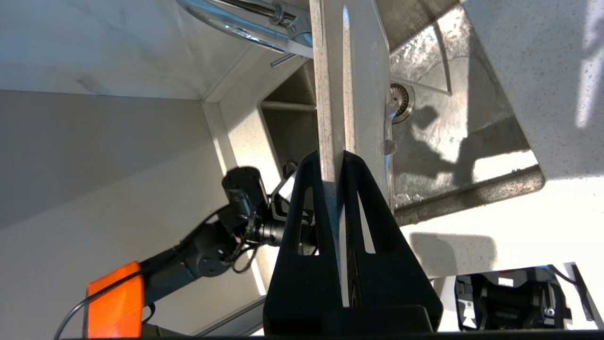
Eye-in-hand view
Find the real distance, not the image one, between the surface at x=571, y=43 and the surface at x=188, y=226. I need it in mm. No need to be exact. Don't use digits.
eight hundred twenty-one millimetres
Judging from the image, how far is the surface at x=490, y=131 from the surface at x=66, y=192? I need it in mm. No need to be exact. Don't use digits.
eight hundred eighty-seven millimetres
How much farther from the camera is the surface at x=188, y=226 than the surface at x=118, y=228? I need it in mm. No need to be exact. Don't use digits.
one hundred twenty-one millimetres
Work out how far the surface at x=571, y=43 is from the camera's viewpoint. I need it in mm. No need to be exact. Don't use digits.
three hundred sixty-eight millimetres
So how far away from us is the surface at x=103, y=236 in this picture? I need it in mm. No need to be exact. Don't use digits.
six hundred fifty-five millimetres
